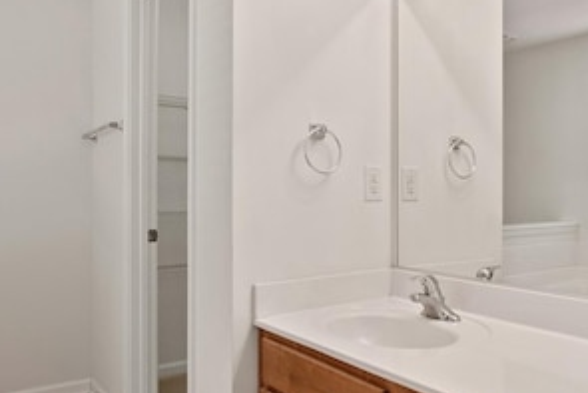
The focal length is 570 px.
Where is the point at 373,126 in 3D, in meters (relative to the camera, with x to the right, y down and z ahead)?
(0.29, -0.25, 2.01)

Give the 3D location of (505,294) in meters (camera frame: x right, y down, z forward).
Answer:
(0.63, 0.29, 1.61)

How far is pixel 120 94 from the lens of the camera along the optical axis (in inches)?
115

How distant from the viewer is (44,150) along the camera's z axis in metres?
3.40

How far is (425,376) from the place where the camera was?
1175 millimetres

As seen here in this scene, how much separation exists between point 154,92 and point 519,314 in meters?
1.98

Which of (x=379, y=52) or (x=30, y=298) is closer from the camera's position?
(x=379, y=52)

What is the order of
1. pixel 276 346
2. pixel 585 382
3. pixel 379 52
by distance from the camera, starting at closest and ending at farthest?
1. pixel 585 382
2. pixel 276 346
3. pixel 379 52

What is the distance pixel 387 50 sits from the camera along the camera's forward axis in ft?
6.70

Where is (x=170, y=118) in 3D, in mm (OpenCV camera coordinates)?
(-751, -495, 3693)

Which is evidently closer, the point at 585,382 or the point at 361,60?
the point at 585,382

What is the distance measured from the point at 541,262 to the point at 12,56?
9.81 ft

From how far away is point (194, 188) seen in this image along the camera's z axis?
80.4 inches

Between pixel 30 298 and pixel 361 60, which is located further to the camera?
pixel 30 298

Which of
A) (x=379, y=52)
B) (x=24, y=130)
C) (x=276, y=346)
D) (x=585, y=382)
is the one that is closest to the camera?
(x=585, y=382)

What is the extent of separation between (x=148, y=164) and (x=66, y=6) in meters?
1.28

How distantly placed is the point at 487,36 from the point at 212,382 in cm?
142

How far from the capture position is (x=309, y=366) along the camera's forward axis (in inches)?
59.9

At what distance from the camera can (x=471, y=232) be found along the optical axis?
70.5 inches

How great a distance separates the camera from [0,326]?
10.9 ft

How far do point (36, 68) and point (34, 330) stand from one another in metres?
1.45

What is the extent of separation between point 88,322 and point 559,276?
9.32 ft

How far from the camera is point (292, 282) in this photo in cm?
183
